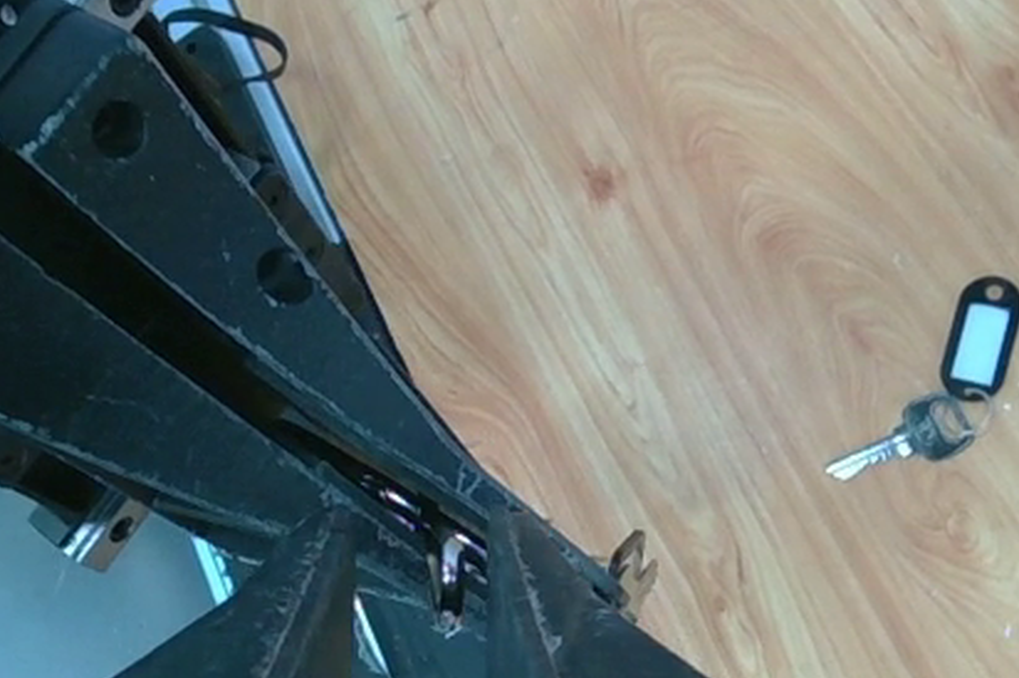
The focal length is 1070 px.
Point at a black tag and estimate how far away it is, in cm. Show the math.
Pixel: (988, 310)
Edges: (967, 396), (996, 279)
Apparent span = sqrt((996 - 967)^2 + (396 - 279)^2) = 121 px
Actual span ≈ 4.7 cm
Distance from the camera = focal length * actual span / apparent span = 1070 * 4.7 / 121 = 41.6 cm
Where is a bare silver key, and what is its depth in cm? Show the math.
Pixel: (936, 429)
Edges: (835, 477), (964, 412)
Apparent span = sqrt((964 - 835)^2 + (477 - 412)^2) = 144 px
Actual span ≈ 5.2 cm
Distance from the camera = focal length * actual span / apparent span = 1070 * 5.2 / 144 = 38.6 cm
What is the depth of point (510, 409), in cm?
46.5
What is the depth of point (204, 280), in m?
0.149
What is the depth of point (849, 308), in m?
0.418
